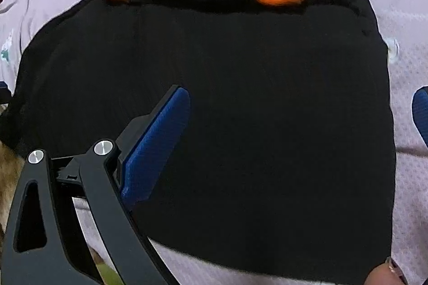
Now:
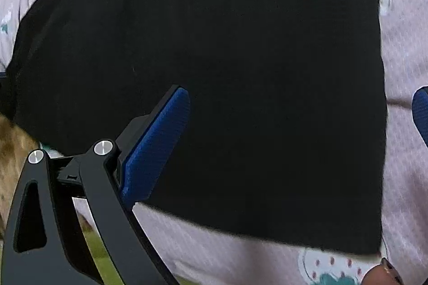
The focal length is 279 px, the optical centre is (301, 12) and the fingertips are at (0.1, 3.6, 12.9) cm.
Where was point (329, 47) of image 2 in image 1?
[340, 99]
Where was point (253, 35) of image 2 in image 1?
[265, 85]
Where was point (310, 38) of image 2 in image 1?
[321, 90]
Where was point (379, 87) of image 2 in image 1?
[389, 139]
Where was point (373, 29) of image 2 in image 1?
[382, 79]
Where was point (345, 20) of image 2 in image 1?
[356, 71]
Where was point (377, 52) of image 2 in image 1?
[386, 103]
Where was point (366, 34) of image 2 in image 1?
[375, 85]
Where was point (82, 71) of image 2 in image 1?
[90, 113]
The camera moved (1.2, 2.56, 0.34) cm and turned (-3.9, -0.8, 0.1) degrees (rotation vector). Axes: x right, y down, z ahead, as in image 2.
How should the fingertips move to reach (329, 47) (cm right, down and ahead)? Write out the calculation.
Same point in image 1: (340, 99)
Lens distortion: too large to triangulate
Estimated depth ≈ 19.6 cm
Right of the camera = (x - centre x) * depth / focal length = (329 - 301) * 19.6 / 279 = 2.0 cm
Down from the camera = (y - centre y) * depth / focal length = (47 - 12) * 19.6 / 279 = 2.5 cm
Offset = (right, down, depth) - fingertips = (2.0, 2.5, 19.6) - (0.1, 3.6, 12.9) = (1.9, -1.1, 6.7) cm
If I closed now, would that point be between the fingertips? no
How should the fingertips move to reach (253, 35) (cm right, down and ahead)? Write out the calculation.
Same point in image 1: (265, 85)
Lens distortion: too large to triangulate
Estimated depth ≈ 21.3 cm
Right of the camera = (x - centre x) * depth / focal length = (253 - 301) * 21.3 / 279 = -3.7 cm
Down from the camera = (y - centre y) * depth / focal length = (35 - 12) * 21.3 / 279 = 1.8 cm
Offset = (right, down, depth) - fingertips = (-3.7, 1.8, 21.3) - (0.1, 3.6, 12.9) = (-3.8, -1.8, 8.4) cm
If I closed now, would that point be between the fingertips? no
